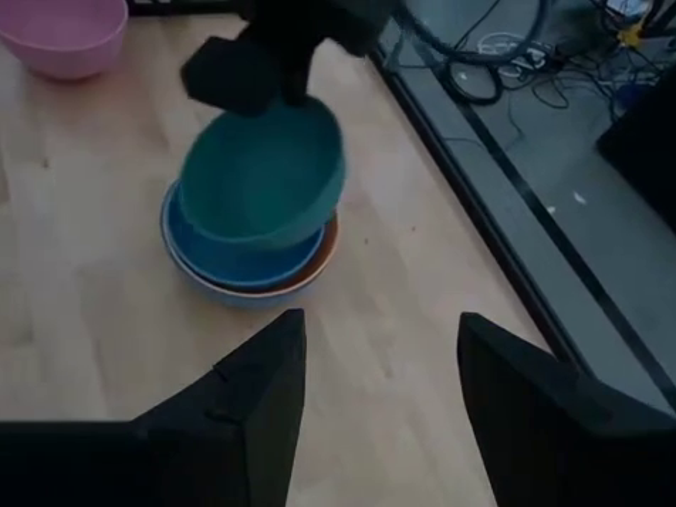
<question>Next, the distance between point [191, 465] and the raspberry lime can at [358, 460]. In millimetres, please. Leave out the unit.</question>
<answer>no raspberry lime can in view</answer>
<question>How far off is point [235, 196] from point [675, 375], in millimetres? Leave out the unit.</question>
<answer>1751</answer>
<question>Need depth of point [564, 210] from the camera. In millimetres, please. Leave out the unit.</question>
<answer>1841</answer>
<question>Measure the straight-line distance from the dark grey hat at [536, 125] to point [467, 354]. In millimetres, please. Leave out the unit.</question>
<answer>dark grey hat not visible</answer>
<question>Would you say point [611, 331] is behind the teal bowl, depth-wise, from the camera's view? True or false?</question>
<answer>true</answer>
